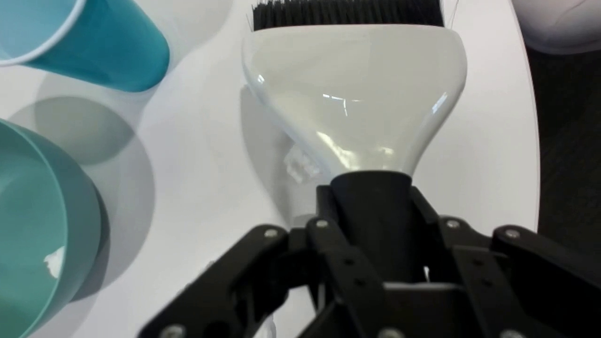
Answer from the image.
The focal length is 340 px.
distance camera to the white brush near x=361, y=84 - 6.4 inches.
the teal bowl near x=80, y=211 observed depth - 9.5 inches.
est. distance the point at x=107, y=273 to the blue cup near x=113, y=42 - 7.5 inches.
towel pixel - Can't see any towel.
